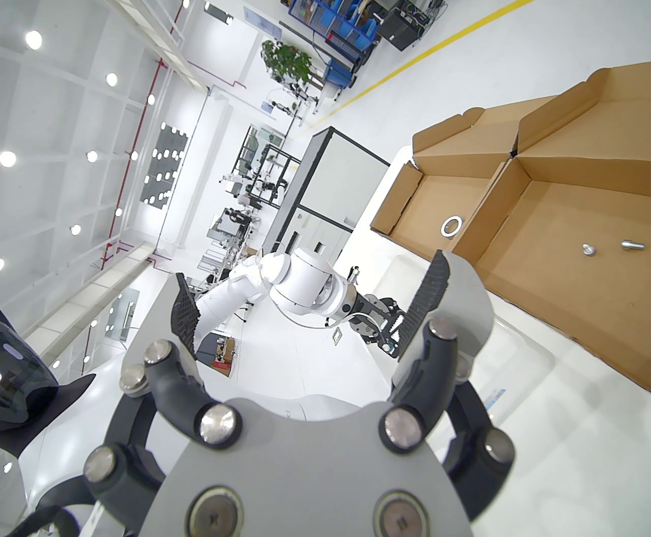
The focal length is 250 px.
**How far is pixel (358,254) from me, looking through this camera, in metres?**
About 0.892 metres.

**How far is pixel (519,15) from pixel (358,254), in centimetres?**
roughly 220.5 centimetres

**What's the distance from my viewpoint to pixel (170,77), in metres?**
About 4.864 metres.

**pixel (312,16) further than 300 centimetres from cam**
yes

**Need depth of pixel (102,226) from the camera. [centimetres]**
The depth is 492.7 centimetres.

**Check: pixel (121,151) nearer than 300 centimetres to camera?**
no

